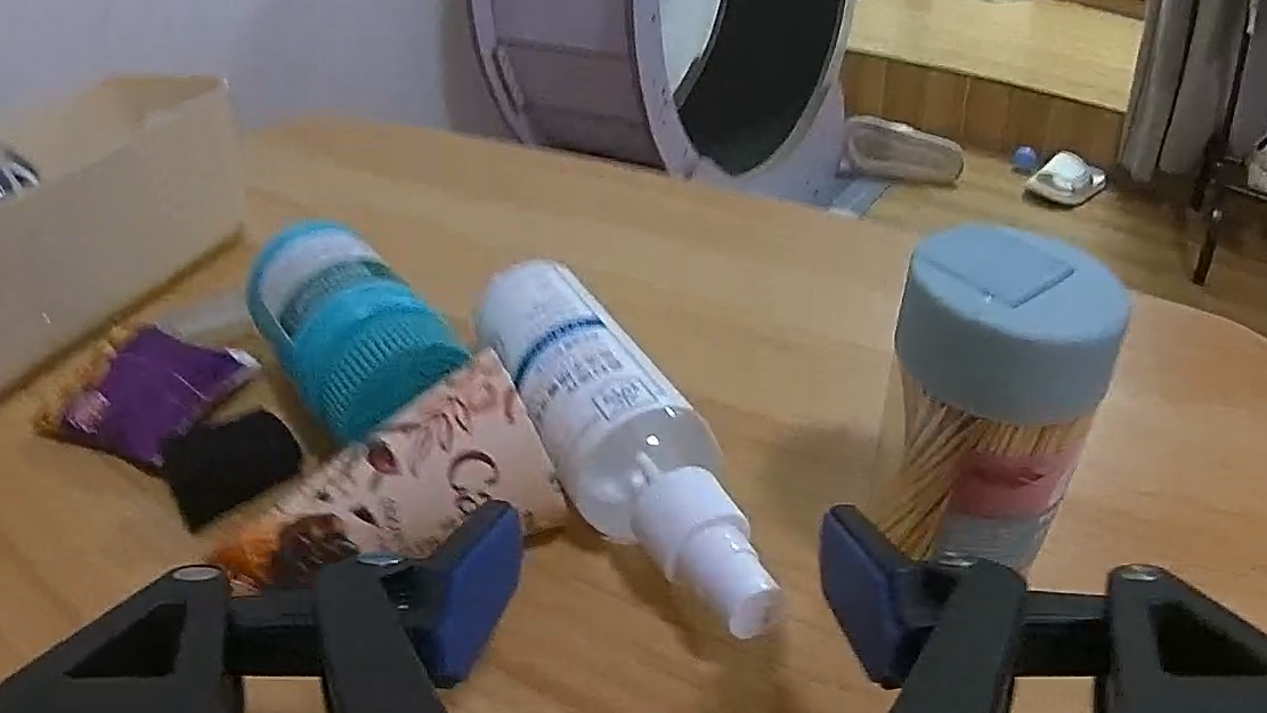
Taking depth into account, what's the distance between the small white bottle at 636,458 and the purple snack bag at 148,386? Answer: The distance of the small white bottle at 636,458 from the purple snack bag at 148,386 is about 165 millimetres.
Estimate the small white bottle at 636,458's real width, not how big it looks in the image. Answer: Width-wise, the small white bottle at 636,458 comes in at 36 millimetres.
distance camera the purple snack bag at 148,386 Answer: From the lens, the purple snack bag at 148,386 is about 236 millimetres away.
